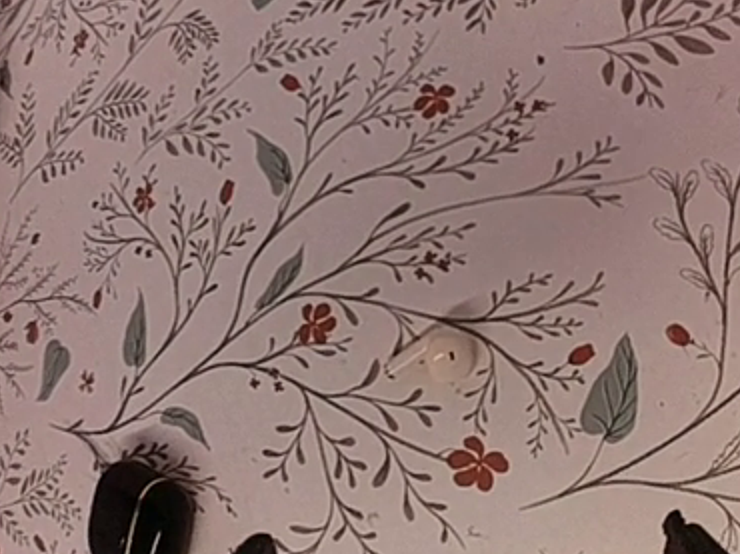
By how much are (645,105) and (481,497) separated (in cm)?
13.8

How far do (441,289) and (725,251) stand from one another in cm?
9.3

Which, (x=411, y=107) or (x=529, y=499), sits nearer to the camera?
(x=529, y=499)

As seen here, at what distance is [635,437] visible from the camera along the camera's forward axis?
0.193 meters

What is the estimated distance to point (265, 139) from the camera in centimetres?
26.6

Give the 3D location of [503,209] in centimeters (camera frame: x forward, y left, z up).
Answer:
(22.0, -4.4, 2.2)

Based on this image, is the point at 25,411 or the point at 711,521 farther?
the point at 25,411

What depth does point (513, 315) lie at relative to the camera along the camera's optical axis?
0.215 m

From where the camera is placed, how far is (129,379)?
0.925 ft

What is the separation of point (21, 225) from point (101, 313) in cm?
8.4

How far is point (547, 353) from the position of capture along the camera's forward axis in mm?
209

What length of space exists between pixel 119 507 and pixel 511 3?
0.242m

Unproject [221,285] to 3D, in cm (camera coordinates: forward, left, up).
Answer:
(26.6, 5.9, -0.4)

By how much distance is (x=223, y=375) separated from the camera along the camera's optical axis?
0.854 feet

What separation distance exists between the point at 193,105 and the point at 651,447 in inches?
8.92

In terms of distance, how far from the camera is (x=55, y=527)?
295mm

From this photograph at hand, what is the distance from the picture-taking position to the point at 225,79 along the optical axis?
0.280m

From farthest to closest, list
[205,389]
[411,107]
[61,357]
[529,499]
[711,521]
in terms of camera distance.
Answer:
[61,357] > [205,389] > [411,107] > [529,499] > [711,521]

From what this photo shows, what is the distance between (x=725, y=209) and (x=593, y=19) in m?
0.081

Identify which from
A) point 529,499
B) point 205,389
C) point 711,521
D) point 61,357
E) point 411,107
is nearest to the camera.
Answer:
point 711,521

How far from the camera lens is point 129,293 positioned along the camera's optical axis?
288mm

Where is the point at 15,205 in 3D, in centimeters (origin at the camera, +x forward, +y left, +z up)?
(33.5, 19.3, 3.5)

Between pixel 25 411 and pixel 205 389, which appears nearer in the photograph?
pixel 205 389
